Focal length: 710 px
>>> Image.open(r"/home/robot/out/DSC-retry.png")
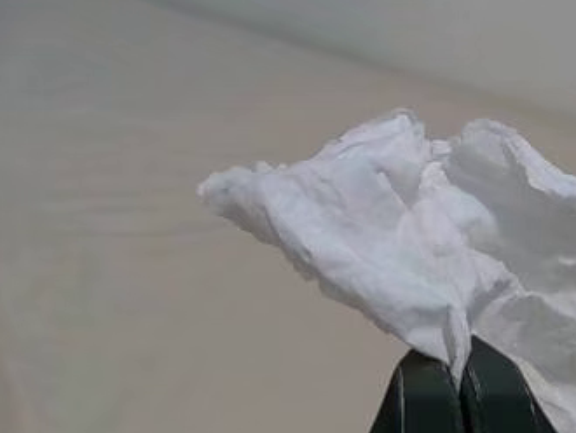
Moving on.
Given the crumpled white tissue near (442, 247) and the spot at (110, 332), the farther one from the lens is the spot at (110, 332).
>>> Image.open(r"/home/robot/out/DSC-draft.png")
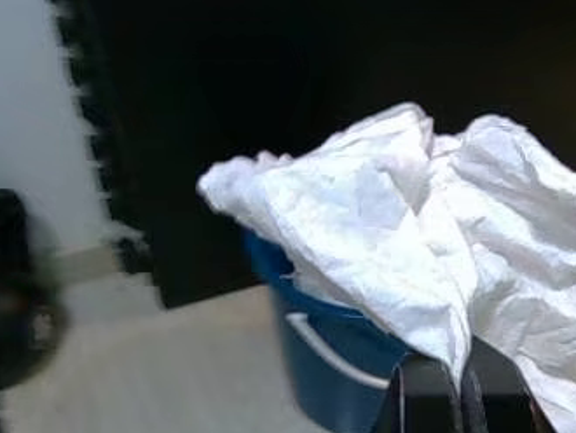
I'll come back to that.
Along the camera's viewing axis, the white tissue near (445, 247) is 0.116 metres out.
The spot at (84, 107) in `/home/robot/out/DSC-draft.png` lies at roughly 0.947 metres from the camera.
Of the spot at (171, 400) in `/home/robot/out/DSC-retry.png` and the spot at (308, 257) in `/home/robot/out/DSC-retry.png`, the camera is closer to the spot at (308, 257) in `/home/robot/out/DSC-retry.png`.
